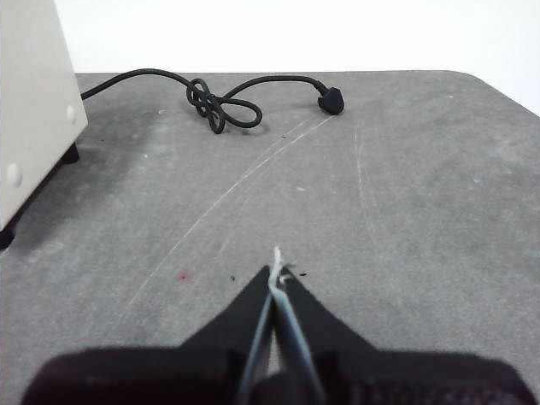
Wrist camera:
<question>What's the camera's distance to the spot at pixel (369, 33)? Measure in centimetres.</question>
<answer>approximately 67.2 centimetres</answer>
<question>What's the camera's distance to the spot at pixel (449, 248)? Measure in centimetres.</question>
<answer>approximately 31.2 centimetres</answer>
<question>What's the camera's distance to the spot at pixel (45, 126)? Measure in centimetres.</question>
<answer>approximately 34.5 centimetres</answer>
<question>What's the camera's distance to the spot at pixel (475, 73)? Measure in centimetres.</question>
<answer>approximately 71.1 centimetres</answer>
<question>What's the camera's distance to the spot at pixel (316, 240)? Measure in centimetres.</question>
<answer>approximately 32.0 centimetres</answer>
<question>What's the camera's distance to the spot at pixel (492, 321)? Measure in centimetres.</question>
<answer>approximately 25.3 centimetres</answer>
